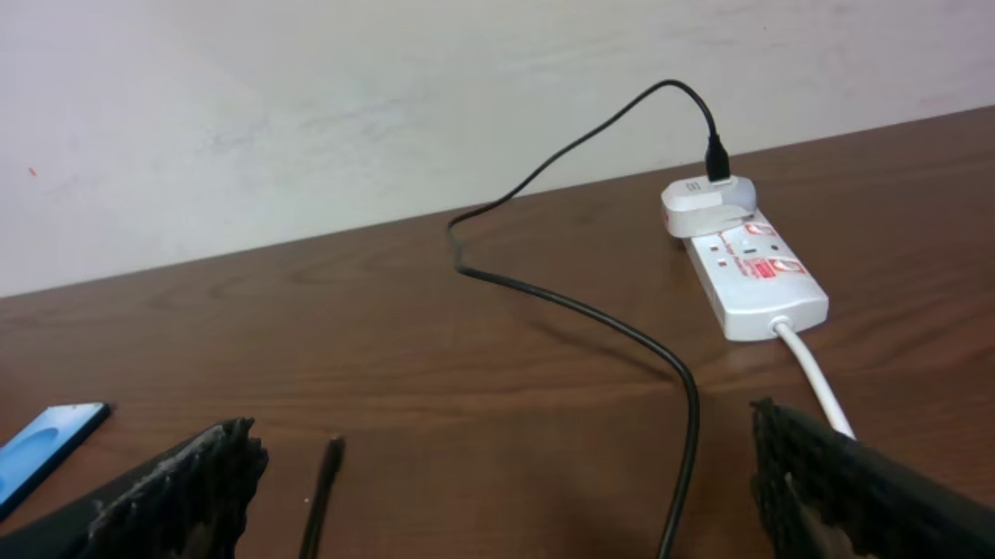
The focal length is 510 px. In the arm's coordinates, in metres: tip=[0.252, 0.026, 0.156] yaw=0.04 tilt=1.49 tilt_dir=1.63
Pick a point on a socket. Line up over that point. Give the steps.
Socket: pixel (753, 275)
Going straight down, the gripper lands: below the image
Error right in the image ≈ 0.148 m
Error up in the image ≈ 0.234 m
Image right, in the arm's axes = (cos(yaw), sin(yaw)) = (cos(0.04), sin(0.04)) = (0.999, 0.040)
Image up, in the arm's axes = (-sin(yaw), cos(yaw)) = (-0.040, 0.999)
Move = error right × image right + error up × image up = 0.148 × (0.999, 0.040) + 0.234 × (-0.040, 0.999) = (0.138, 0.240) m
Target = tip + move = (0.252, 0.026) + (0.138, 0.240) = (0.390, 0.266) m
Distance to move = √(0.138² + 0.240²) = 0.277 m
Lined up already (within 0.02 m)? 0.277 ≥ 0.02, so no
